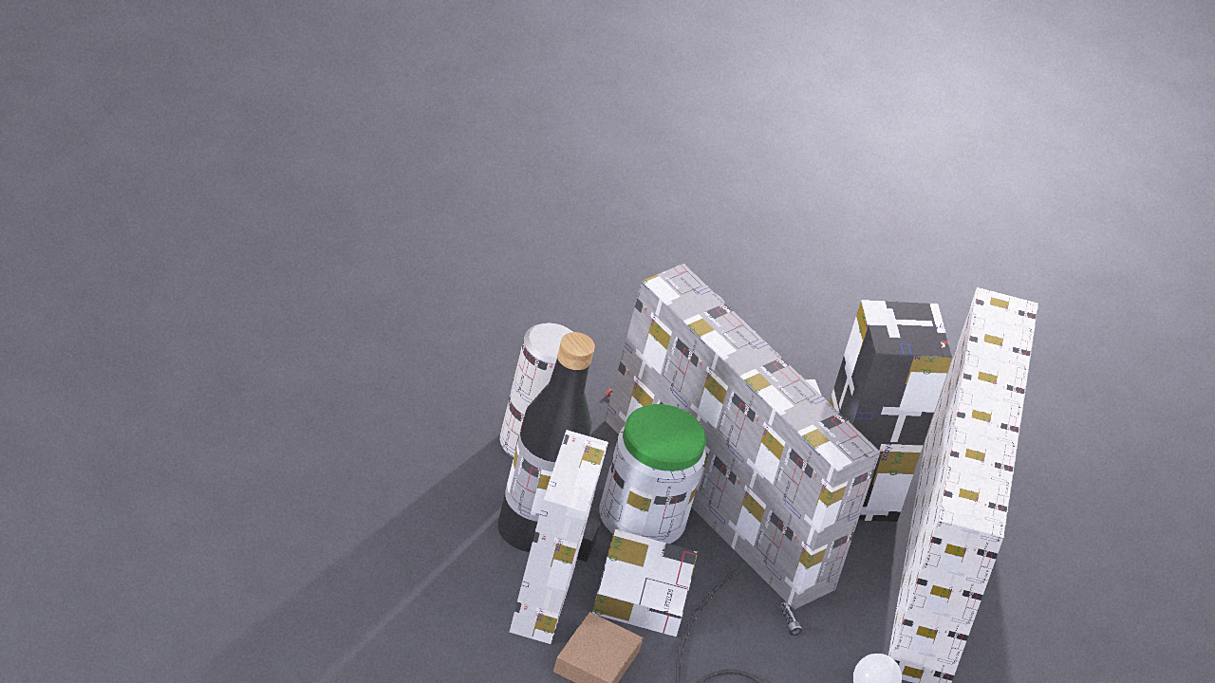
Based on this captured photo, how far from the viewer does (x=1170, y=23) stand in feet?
15.745

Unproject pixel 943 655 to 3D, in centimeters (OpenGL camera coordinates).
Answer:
(29.8, -27.8, -397.6)

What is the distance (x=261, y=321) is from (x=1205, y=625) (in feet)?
3.009

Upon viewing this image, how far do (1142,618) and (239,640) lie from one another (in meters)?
0.842

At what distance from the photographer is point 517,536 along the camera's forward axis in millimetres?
4023

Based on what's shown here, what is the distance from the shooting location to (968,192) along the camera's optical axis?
4.525 m

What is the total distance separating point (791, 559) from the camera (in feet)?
13.191

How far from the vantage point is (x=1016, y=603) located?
410.4cm

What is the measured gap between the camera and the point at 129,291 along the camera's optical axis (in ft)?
13.719

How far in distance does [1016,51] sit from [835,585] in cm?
86.0

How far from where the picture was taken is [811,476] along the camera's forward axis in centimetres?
395.7

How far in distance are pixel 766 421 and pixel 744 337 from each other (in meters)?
0.090

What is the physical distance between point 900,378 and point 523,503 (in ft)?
1.166

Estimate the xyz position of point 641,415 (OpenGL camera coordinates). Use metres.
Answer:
(0.030, -0.067, -4.023)

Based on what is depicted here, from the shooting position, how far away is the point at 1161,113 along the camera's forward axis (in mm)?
4681

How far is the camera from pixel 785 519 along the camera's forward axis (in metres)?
4.007

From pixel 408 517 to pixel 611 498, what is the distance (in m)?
0.183

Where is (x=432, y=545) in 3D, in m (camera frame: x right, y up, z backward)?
(-0.156, -0.183, -4.015)
